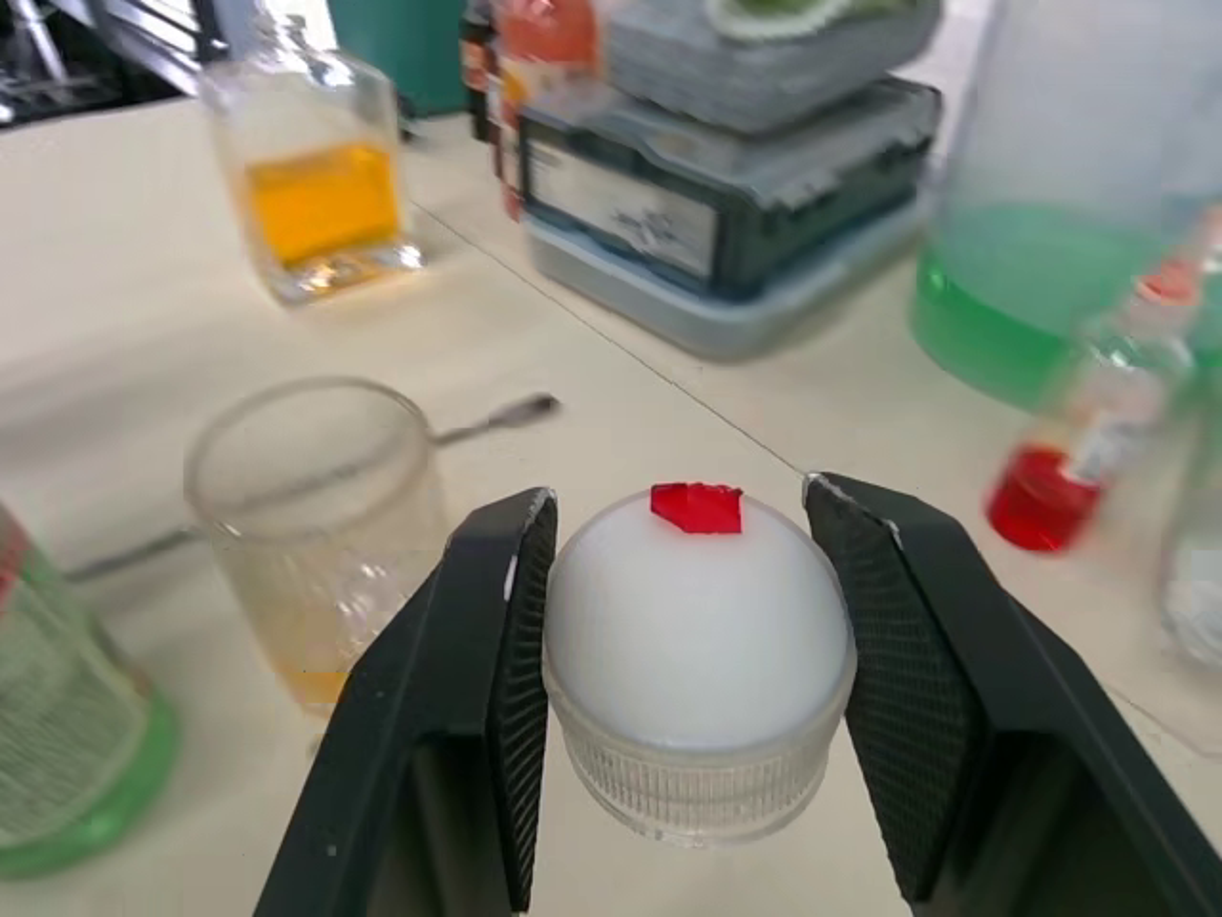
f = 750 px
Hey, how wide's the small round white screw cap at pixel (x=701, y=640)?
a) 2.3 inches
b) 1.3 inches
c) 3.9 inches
b)
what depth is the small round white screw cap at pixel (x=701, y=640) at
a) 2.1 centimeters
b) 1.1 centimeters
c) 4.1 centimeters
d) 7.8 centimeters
d)
